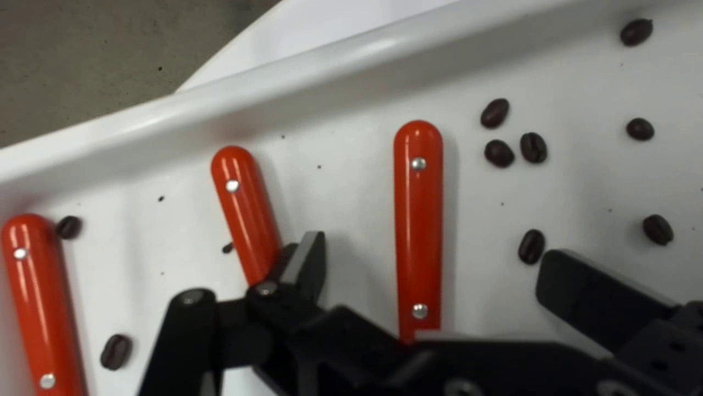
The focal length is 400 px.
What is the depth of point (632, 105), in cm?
14.2
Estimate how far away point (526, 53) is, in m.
0.145
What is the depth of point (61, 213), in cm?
16.6
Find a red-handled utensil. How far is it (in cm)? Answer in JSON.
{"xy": [418, 138], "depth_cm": 14.2}
